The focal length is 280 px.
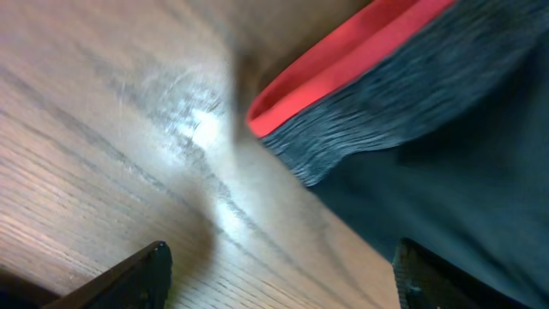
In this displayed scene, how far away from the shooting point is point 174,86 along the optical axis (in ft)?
0.432

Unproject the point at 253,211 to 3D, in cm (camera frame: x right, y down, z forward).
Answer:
(-1.3, 3.2, 15.8)

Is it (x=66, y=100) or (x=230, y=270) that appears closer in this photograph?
(x=66, y=100)

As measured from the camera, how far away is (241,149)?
144 millimetres

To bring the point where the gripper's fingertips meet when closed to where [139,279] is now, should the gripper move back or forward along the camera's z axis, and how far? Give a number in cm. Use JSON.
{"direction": "back", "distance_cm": 2.0}

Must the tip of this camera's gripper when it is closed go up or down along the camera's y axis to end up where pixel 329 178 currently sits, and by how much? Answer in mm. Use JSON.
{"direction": "up", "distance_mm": 22}

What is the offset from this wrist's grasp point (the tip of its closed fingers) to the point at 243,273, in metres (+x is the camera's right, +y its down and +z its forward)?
(-0.020, 0.041, 0.080)

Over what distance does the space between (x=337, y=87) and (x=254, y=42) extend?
45 mm

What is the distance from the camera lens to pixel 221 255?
0.556ft

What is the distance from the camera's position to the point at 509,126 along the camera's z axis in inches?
5.30

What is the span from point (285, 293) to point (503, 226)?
13.6 centimetres

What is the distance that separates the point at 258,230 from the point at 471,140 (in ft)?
0.399

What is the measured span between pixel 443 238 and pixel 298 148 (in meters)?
0.109

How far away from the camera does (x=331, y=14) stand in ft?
0.394

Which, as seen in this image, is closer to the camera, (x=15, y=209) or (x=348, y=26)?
(x=348, y=26)

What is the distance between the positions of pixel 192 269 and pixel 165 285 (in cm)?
8.8

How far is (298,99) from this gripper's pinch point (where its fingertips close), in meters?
0.058

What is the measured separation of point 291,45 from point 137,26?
0.225 feet

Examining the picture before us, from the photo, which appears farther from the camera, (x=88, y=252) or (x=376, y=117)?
(x=88, y=252)

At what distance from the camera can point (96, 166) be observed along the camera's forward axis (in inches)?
5.82

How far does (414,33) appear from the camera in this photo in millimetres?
104

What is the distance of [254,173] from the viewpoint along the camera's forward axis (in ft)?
0.488

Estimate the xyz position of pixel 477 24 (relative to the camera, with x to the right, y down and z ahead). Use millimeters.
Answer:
(79, -51, 108)

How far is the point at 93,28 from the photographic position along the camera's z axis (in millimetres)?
123

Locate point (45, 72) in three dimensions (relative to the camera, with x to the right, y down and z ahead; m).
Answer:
(-0.109, -0.039, 0.130)

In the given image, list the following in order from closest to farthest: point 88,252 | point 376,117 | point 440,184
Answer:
point 376,117 < point 440,184 < point 88,252

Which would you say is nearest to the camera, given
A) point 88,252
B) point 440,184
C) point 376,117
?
point 376,117
